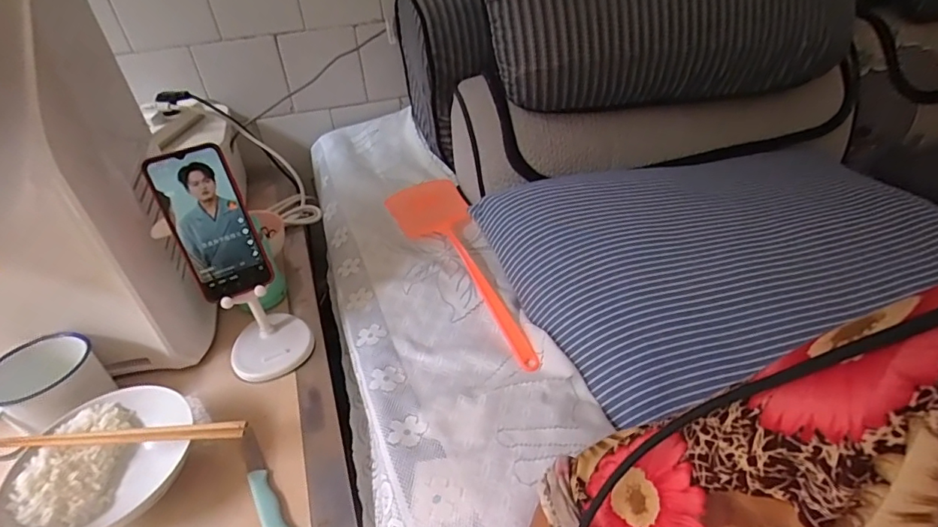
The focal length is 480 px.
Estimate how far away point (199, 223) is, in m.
0.51
